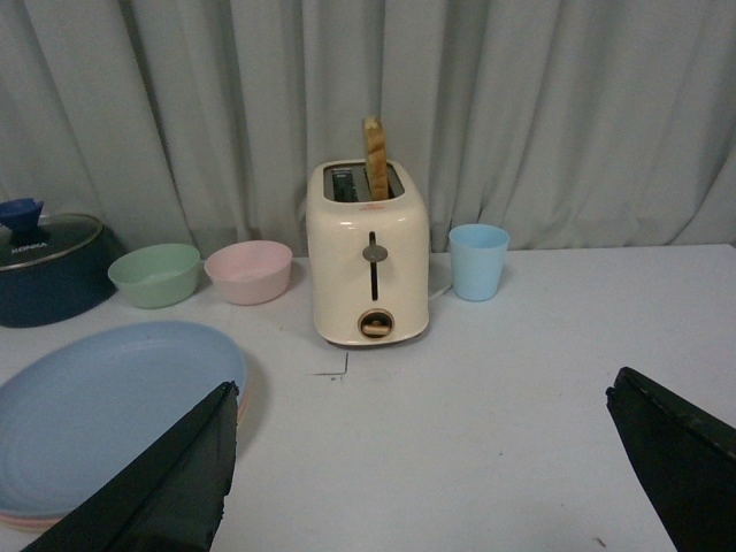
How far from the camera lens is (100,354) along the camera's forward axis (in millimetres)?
498

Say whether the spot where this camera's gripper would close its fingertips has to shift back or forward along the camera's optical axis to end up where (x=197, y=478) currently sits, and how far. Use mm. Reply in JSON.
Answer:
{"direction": "back", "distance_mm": 24}

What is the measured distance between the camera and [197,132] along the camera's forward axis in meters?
0.604

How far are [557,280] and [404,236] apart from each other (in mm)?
302

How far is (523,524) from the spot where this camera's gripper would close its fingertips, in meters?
0.304

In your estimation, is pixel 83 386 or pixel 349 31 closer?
pixel 83 386

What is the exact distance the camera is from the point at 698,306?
0.584 meters

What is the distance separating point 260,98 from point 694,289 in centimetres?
62.6

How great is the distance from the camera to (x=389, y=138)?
598 millimetres

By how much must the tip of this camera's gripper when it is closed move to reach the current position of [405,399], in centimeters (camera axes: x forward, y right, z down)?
(35.0, 2.8, 9.4)

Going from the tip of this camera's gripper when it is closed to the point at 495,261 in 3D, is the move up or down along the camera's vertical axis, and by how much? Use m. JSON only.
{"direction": "up", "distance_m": 0.047}

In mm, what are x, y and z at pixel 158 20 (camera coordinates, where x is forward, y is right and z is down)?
(530, -246, -306)

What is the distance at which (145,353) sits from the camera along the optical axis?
50.7 cm

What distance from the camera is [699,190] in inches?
26.26

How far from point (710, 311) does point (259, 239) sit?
618 millimetres

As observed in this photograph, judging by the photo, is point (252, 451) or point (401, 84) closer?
point (252, 451)

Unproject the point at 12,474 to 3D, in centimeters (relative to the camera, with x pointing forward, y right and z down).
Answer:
(37.6, -29.5, 16.0)

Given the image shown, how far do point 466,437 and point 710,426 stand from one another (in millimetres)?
349

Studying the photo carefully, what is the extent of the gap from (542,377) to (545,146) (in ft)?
1.070

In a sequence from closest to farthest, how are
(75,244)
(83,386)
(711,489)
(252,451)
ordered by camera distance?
(711,489) → (252,451) → (83,386) → (75,244)

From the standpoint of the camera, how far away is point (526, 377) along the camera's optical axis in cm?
47.4

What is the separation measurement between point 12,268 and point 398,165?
48.3cm

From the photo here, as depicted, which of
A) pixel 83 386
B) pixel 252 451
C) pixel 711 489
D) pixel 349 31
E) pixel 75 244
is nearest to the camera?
pixel 711 489

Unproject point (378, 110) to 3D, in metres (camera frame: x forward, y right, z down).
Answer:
(0.589, 0.013, -0.220)

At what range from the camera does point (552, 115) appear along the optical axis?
0.599m

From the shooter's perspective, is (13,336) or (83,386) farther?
(13,336)

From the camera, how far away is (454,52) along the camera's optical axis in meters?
0.564
